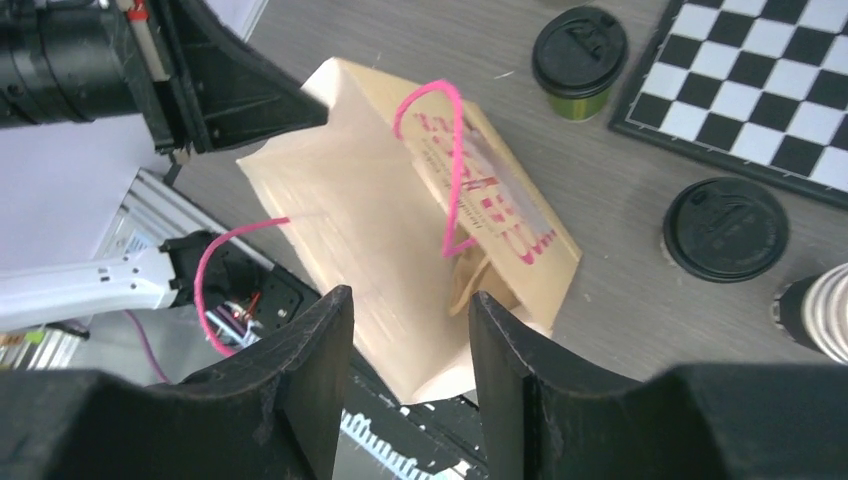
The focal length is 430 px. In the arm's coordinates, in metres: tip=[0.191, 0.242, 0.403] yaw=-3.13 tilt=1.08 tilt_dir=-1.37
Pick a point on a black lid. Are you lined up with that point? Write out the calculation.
Black lid: pixel (725, 225)
Going straight down, the gripper lands at: (526, 315)
Gap right in the picture ≈ 0.178 m
Gap up in the picture ≈ 0.068 m
Picture right, in the arm's axes = (cos(yaw), sin(yaw)) = (cos(-3.13), sin(-3.13)) = (-1.000, -0.012)
Picture up, in the arm's axes = (-sin(yaw), cos(yaw)) = (0.012, -1.000)
Move = gap right * picture right + gap up * picture up = 0.178 * (-1.000, -0.012) + 0.068 * (0.012, -1.000) = (-0.177, -0.070) m
Goal = tip + move = (0.191, 0.242) + (-0.177, -0.070) = (0.014, 0.172) m
Length of the move = sqrt((-0.177)^2 + (-0.070)^2) = 0.190 m
Lined up (within 0.02 m)? 0.190 >= 0.02, so no
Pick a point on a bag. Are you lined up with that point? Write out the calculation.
Bag: pixel (310, 170)
Going straight down, the gripper lands at: (526, 315)
Gap right in the picture ≈ -0.121 m
Gap up in the picture ≈ 0.100 m
Picture right, in the arm's axes = (cos(yaw), sin(yaw)) = (cos(-3.13), sin(-3.13)) = (-1.000, -0.012)
Picture up, in the arm's axes = (-sin(yaw), cos(yaw)) = (0.012, -1.000)
Move = gap right * picture right + gap up * picture up = -0.121 * (-1.000, -0.012) + 0.100 * (0.012, -1.000) = (0.122, -0.099) m
Goal = tip + move = (0.191, 0.242) + (0.122, -0.099) = (0.313, 0.143) m
Length of the move = sqrt(0.122^2 + (-0.099)^2) = 0.157 m
Lined up (within 0.02 m)? 0.157 >= 0.02, so no
